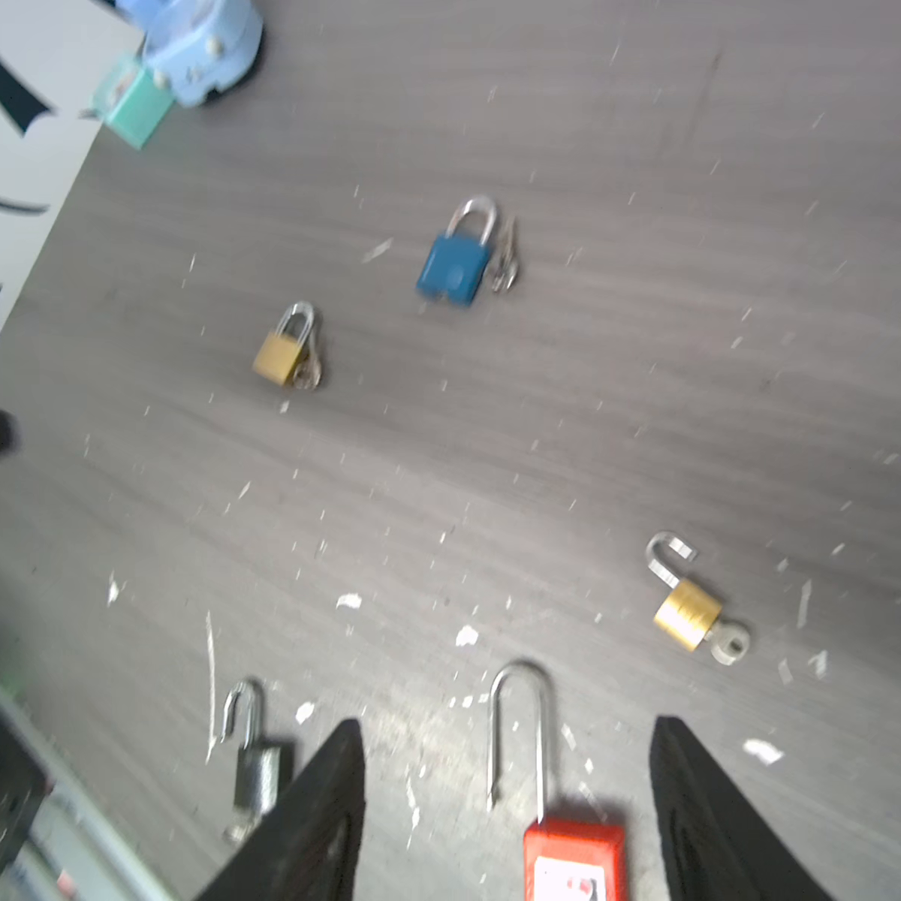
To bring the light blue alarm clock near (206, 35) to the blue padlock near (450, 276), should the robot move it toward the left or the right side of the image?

right

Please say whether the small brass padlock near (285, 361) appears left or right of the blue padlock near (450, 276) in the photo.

left

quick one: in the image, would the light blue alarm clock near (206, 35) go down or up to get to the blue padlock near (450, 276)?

down

